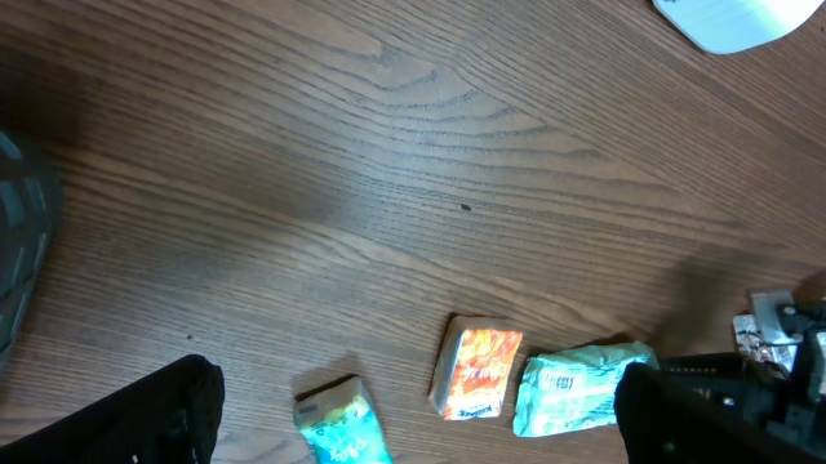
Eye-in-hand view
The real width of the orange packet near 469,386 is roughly 5.5 cm.
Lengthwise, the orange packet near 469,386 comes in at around 7.8 cm.
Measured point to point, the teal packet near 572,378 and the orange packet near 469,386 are 9.4 cm apart.
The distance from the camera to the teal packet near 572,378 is 34.0 cm.
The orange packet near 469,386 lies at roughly 30.8 cm from the camera.
